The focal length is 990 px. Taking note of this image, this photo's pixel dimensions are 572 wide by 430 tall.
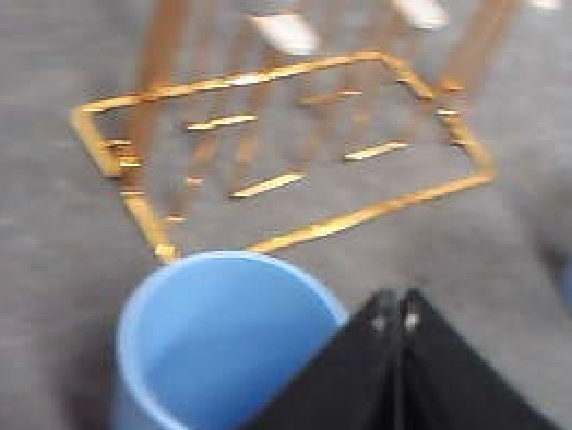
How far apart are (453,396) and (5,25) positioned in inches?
21.21

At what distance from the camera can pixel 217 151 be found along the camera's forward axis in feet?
1.871

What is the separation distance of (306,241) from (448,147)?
5.45 inches

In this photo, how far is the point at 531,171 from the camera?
25.09 inches

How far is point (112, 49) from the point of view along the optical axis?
0.604m

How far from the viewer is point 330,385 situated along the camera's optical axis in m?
0.103

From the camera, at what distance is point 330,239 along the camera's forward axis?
551 millimetres

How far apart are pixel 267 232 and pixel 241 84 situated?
8.5 centimetres

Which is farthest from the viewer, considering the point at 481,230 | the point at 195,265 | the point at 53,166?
the point at 481,230

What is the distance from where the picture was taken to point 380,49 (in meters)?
0.660

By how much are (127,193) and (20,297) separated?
0.083 meters

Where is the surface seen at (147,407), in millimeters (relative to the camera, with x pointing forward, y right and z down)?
(334, -44, 61)

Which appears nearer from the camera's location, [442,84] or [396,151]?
[396,151]

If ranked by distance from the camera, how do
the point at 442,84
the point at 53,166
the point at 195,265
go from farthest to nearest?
1. the point at 442,84
2. the point at 53,166
3. the point at 195,265

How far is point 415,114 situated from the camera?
643 millimetres

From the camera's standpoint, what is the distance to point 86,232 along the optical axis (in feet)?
1.674

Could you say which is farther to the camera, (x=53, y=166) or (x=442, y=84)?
(x=442, y=84)

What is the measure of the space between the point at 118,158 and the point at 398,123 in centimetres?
18.6

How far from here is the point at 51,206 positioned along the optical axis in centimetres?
51.4

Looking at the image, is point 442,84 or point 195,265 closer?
point 195,265

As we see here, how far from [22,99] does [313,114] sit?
169mm

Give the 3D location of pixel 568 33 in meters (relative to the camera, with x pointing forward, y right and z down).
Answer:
(0.762, 0.224, -0.144)

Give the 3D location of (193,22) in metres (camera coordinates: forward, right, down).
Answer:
(0.636, -0.059, -0.123)
